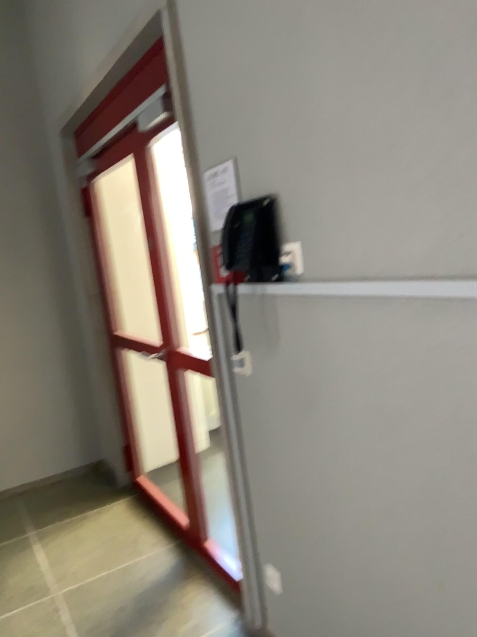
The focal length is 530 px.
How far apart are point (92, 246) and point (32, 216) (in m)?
0.77

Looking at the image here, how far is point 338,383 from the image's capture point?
141 centimetres

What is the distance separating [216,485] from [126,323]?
1.34 meters

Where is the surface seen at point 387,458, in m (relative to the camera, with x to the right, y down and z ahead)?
(0.36, 0.35, 1.29)

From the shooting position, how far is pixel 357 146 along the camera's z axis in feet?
3.90

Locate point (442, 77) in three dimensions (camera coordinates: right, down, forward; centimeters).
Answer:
(38, -44, 97)

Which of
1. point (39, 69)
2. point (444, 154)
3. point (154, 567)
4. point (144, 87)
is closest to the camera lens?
point (444, 154)

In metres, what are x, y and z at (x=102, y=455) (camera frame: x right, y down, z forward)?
(-1.05, 1.06, 4.03)

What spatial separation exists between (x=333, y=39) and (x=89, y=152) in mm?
2245

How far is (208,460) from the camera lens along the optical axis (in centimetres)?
397

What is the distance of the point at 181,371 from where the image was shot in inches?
101

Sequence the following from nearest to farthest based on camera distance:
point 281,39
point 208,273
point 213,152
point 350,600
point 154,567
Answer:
point 281,39
point 350,600
point 213,152
point 208,273
point 154,567

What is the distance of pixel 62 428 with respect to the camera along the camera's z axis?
154 inches

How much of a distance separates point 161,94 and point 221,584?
217 centimetres

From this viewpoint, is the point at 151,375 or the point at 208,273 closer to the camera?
the point at 208,273

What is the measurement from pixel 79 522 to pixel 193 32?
2.78 meters

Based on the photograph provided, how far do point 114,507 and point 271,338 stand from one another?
2.24 meters

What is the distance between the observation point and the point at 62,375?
3.90 m

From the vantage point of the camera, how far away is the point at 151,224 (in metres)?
2.50

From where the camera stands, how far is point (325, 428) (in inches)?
58.8

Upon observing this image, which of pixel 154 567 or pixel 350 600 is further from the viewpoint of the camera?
pixel 154 567

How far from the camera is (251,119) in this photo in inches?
60.5

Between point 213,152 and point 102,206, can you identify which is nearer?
point 213,152
